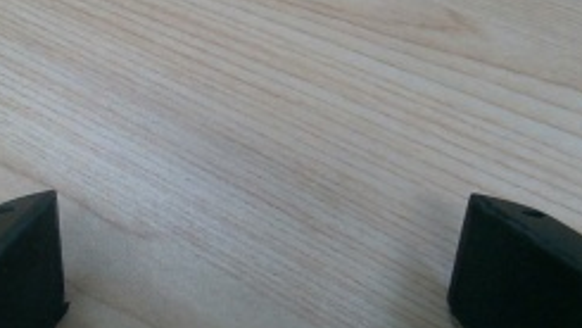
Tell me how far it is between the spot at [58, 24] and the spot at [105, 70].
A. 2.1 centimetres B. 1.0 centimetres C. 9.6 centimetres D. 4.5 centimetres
A
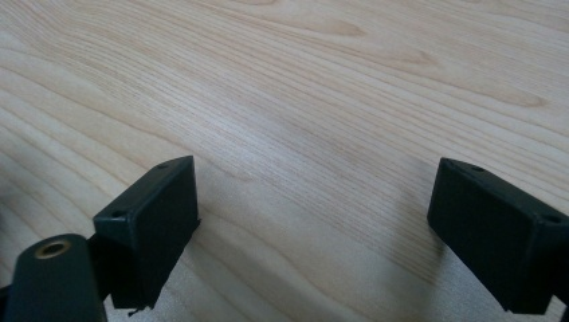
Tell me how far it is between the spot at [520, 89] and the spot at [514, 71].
1.0 centimetres
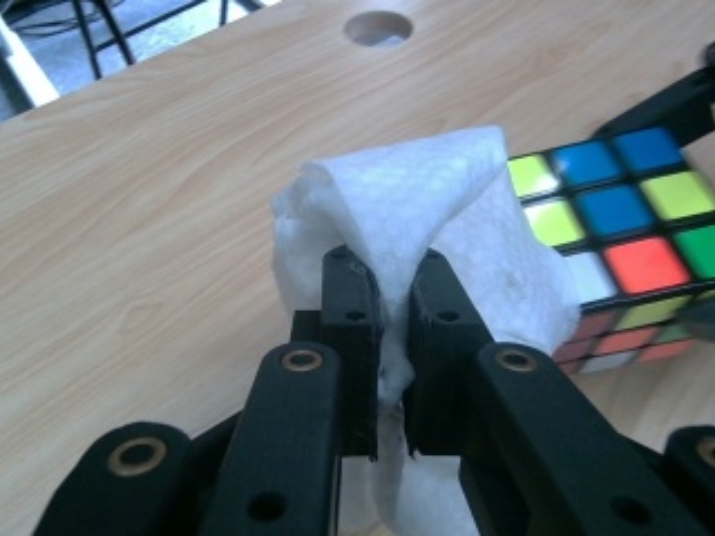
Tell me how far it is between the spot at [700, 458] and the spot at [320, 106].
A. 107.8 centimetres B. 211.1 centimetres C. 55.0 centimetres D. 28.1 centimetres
D
